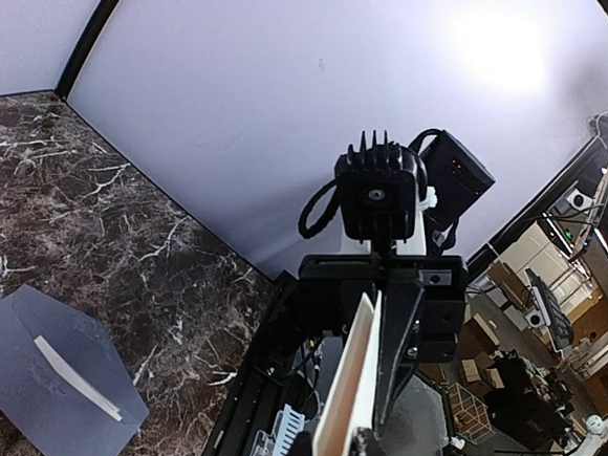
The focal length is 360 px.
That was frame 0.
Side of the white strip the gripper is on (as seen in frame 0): right
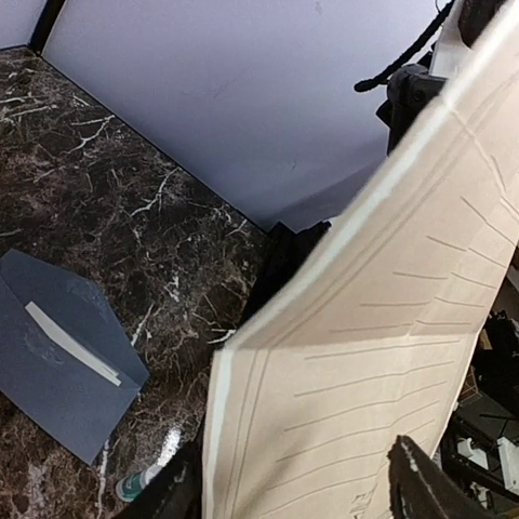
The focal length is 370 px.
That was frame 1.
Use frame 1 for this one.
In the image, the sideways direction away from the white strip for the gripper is right.
